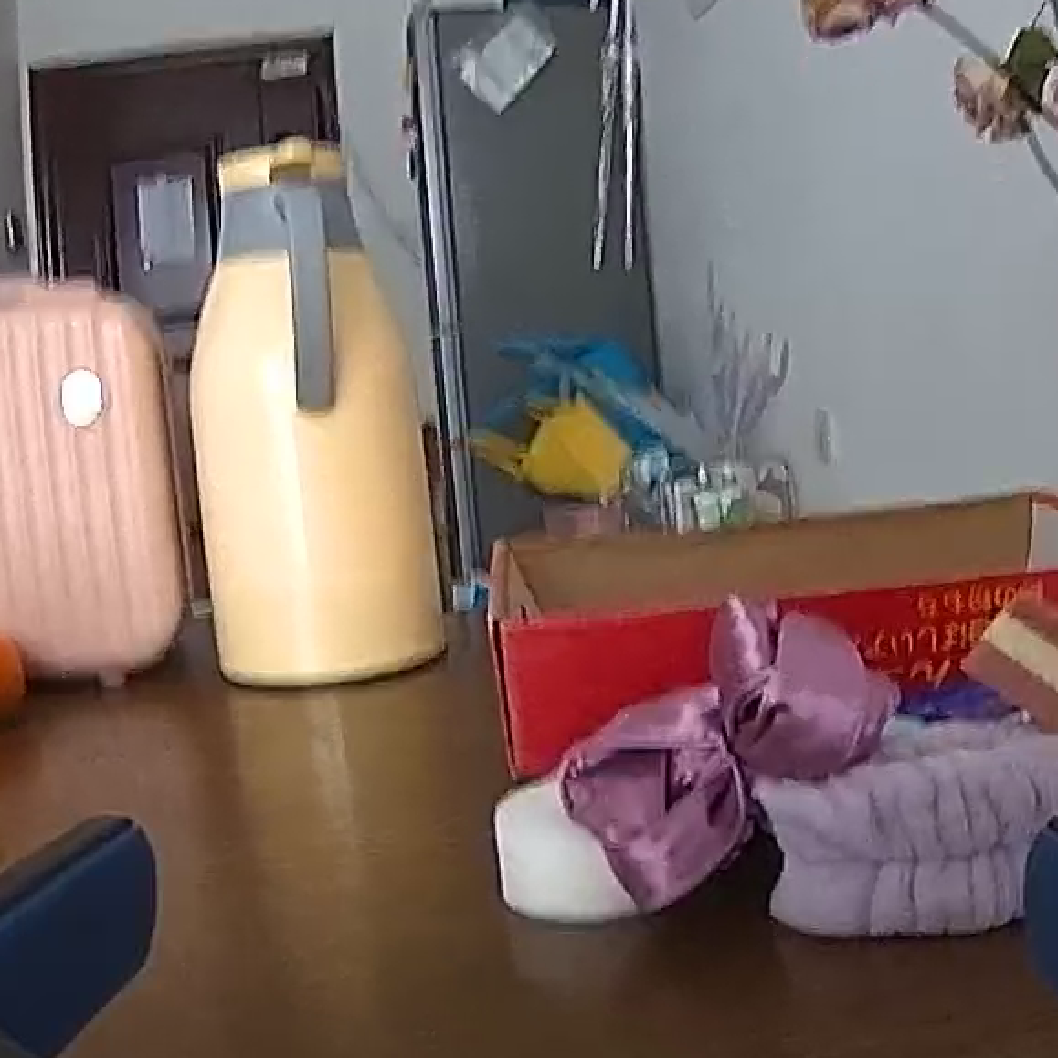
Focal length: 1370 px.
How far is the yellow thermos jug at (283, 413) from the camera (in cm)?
81.1
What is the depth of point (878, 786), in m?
0.397
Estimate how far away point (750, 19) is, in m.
2.465
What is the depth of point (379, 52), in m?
4.911
